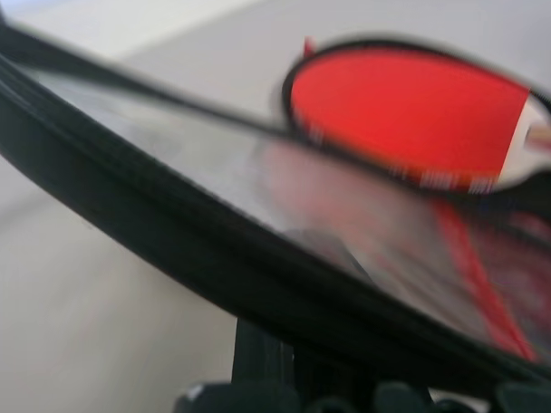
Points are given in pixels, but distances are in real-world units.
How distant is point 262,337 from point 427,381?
0.109 ft

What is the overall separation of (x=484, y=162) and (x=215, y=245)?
0.656 feet

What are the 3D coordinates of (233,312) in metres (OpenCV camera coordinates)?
(-0.009, 0.023, 0.075)

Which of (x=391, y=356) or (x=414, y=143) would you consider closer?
(x=391, y=356)

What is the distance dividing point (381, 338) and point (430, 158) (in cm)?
17.3

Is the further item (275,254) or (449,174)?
(449,174)

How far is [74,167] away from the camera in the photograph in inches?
2.86

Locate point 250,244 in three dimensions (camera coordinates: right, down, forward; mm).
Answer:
(-5, 7, 70)

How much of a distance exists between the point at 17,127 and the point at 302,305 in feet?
0.232

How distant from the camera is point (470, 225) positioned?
208 mm

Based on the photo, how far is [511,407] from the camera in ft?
0.166

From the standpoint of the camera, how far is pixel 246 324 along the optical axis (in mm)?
74

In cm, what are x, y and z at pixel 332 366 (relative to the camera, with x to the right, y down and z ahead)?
(1.1, 3.1, 6.9)

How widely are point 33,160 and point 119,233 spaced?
2.5cm

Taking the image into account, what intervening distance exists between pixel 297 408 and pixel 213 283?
3.2 cm

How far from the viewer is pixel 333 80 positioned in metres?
0.267

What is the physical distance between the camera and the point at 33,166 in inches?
3.08

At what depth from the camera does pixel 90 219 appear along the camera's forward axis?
80mm

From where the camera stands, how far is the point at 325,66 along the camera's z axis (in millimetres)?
280

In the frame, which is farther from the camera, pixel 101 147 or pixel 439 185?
pixel 439 185

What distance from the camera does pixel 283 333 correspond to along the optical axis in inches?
2.82
